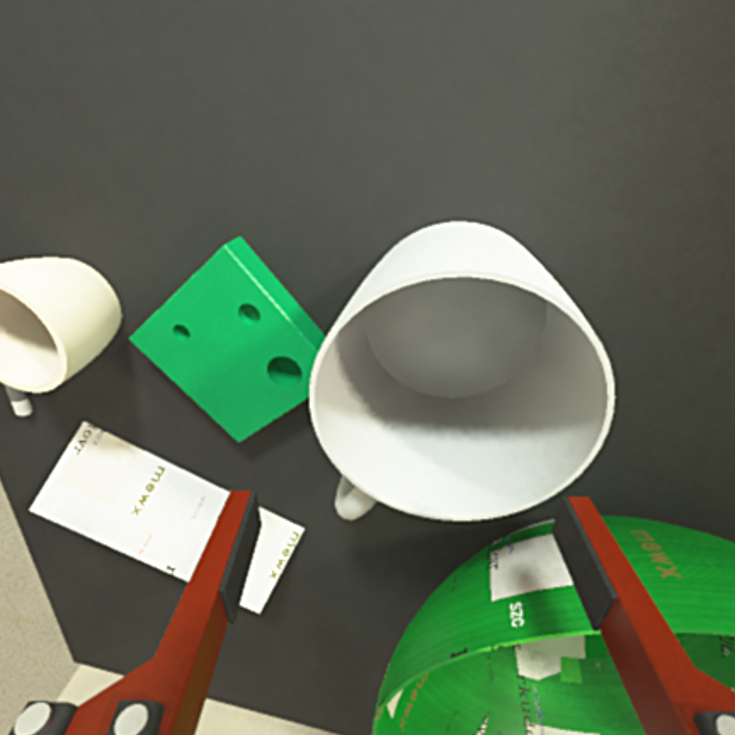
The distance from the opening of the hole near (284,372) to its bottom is 1.3 cm.
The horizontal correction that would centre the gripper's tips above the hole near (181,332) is 11.3 cm.
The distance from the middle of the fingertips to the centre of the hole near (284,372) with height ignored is 6.6 cm.
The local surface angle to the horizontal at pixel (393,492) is 89°.
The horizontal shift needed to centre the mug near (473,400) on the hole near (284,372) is 7.9 cm.
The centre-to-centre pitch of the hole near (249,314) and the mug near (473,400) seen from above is 8.8 cm.
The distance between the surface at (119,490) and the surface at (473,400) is 22.1 cm.
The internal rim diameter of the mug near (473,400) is 8.3 cm.
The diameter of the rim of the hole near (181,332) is 0.8 cm.
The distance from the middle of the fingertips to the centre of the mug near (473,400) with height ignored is 1.7 cm.
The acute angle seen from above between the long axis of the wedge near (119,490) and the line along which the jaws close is 28°.
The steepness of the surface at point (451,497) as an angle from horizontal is 89°.
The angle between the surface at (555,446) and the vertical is 1°.
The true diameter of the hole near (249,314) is 1.0 cm.
